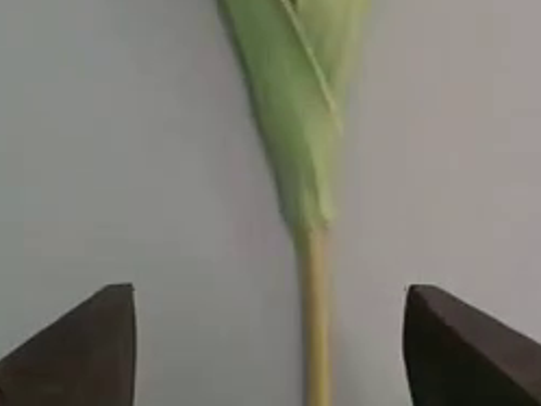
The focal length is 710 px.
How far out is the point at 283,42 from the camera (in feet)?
0.53

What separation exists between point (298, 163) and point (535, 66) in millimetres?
59

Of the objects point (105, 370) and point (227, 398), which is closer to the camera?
point (105, 370)

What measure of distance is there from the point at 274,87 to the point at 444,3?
4.5 cm

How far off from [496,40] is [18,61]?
11.3 centimetres

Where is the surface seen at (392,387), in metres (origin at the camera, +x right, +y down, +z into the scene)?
(0.026, 0.039, 0.153)

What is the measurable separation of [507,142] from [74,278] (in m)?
0.10

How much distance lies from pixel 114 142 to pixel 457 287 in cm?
8.4

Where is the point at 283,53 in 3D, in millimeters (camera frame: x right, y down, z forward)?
(3, -34, 162)

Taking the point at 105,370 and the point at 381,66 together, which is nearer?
the point at 105,370

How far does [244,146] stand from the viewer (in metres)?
0.16

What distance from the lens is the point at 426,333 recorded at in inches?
3.82

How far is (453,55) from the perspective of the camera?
165mm

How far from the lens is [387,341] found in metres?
0.15

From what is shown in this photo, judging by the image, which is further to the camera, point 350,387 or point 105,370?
point 350,387

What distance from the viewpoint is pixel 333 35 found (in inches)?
6.46

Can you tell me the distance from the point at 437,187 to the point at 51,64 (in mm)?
96

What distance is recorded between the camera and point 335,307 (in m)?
0.16

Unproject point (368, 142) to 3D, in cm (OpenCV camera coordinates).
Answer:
(2.2, -1.4, 16.2)

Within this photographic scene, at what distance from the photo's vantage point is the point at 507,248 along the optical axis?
15.8 cm

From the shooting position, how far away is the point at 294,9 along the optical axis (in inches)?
6.43
